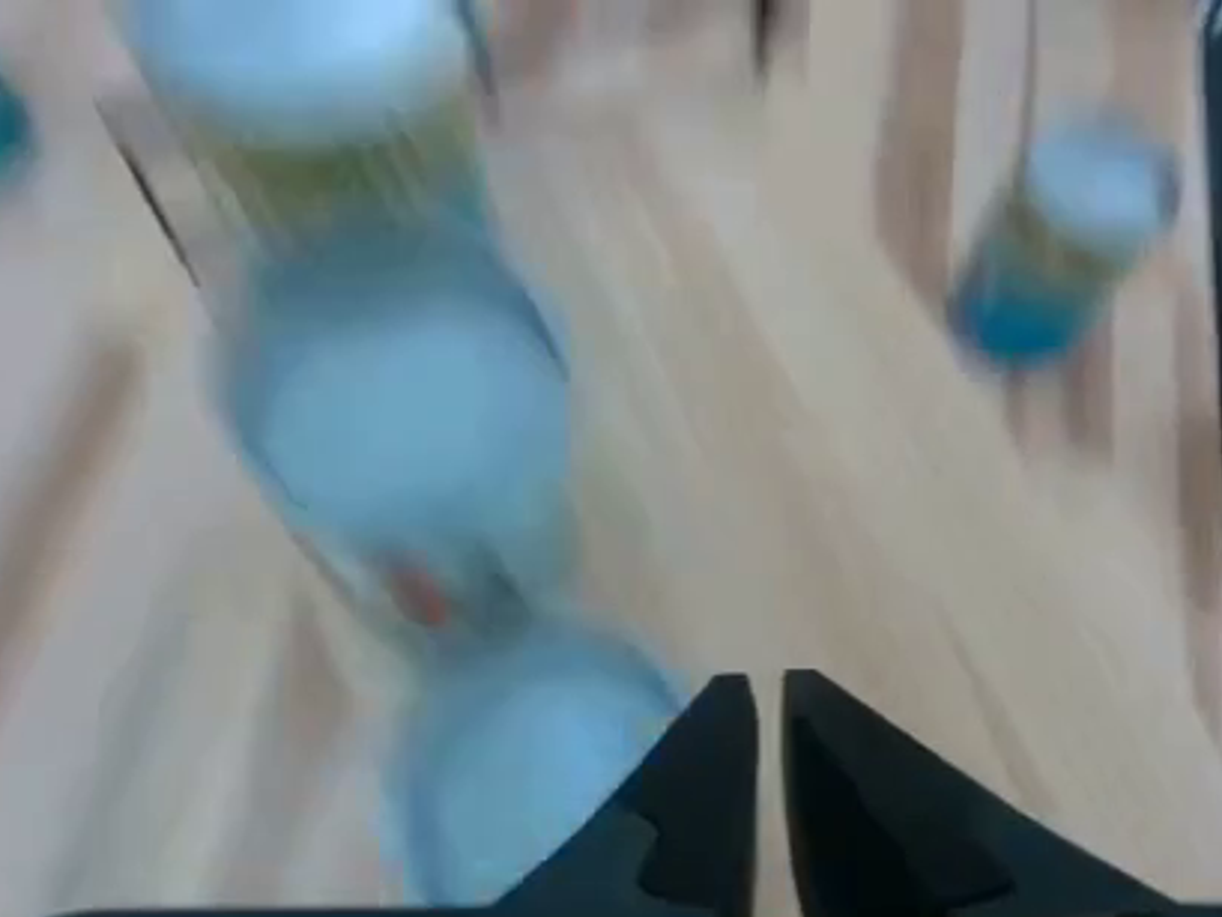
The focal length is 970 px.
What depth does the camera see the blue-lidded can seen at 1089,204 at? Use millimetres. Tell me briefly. About 394 millimetres from the camera.
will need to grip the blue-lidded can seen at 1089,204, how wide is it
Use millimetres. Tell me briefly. Just about 60 millimetres.
